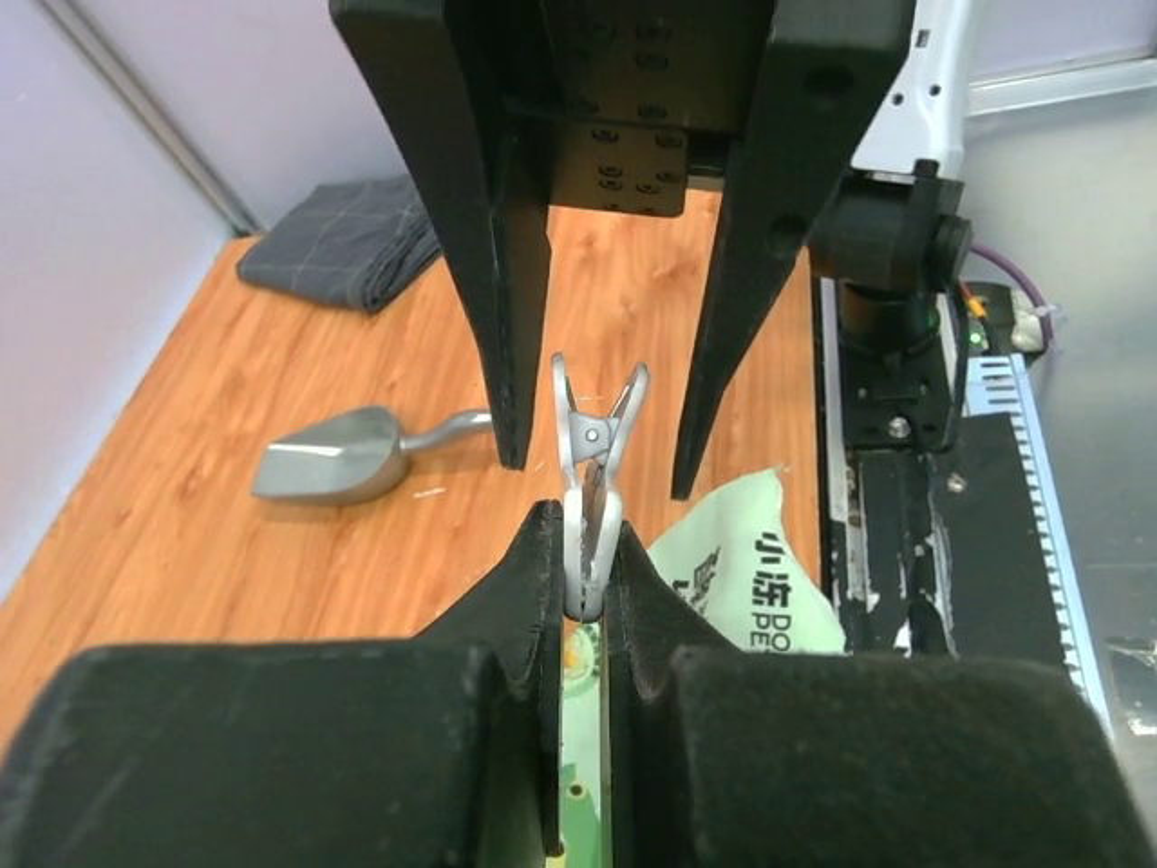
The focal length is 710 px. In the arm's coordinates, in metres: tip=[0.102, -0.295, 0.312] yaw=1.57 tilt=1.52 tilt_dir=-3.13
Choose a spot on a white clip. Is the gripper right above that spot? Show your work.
White clip: pixel (597, 552)
Where the gripper would land: (760, 798)
Offset right in the image ≈ 0.010 m, ignoring height (the point only appears left of the landing spot because of the viewpoint)
Offset up in the image ≈ -0.020 m, ignoring height (the point only appears above the landing spot because of the viewpoint)
Image right, in the arm's axes = (cos(yaw), sin(yaw)) = (cos(1.57), sin(1.57)) = (0.001, 1.000)
Image up, in the arm's axes = (-sin(yaw), cos(yaw)) = (-1.000, 0.001)
Move = offset right × image right + offset up × image up = 0.010 × (0.001, 1.000) + (-0.020) × (-1.000, 0.001) = (0.020, 0.010) m
Target = tip + move = (0.102, -0.295) + (0.020, 0.010) = (0.122, -0.285) m
Length of the move = √(0.020² + 0.010²) = 0.022 m
Lined up (within 0.02 m)? 0.022 ≥ 0.02, so no
